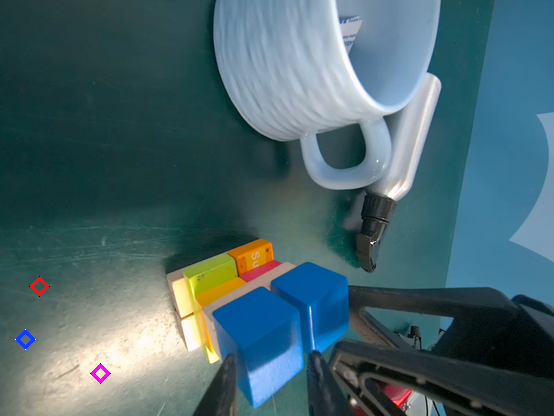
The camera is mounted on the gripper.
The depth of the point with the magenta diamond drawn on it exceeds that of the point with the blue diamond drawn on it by 21 mm.
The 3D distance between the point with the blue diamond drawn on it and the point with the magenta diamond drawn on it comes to 43 mm.
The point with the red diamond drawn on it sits 110 mm from the camera.
